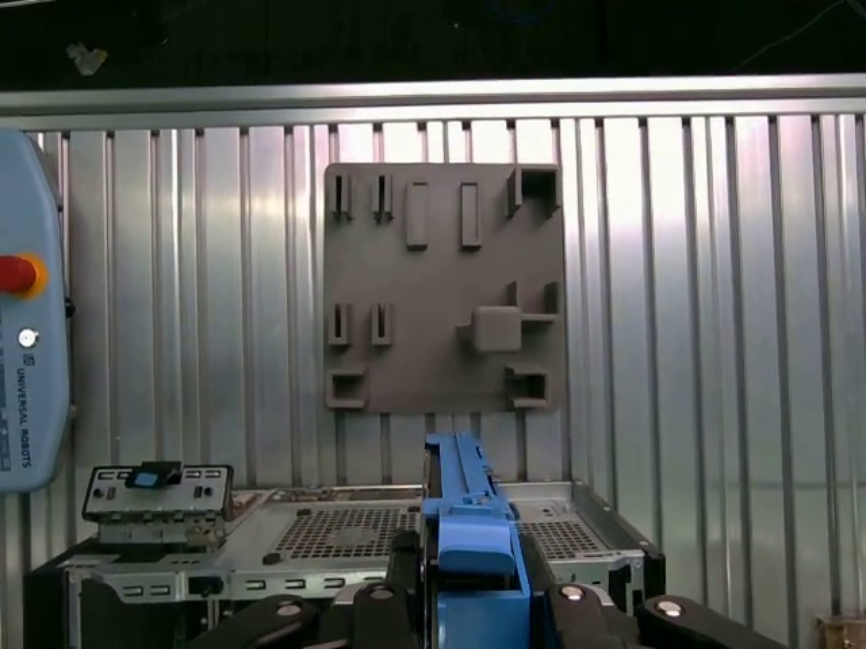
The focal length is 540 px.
How far back from the lens is the fixture plate?
A) 30 centimeters
B) 46 centimeters
B
Judging by the image, how wide do you think the fixture plate is?
A) 20 centimeters
B) 43 centimeters
C) 29 centimeters
A
I'd like the distance from the camera to the blue carrier.
A) 13 centimeters
B) 9 centimeters
A
